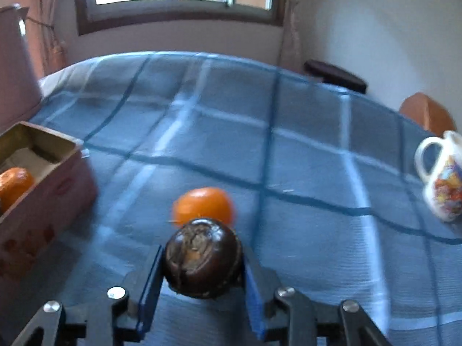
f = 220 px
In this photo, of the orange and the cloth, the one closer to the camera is the orange.
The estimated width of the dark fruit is 1.6 inches.
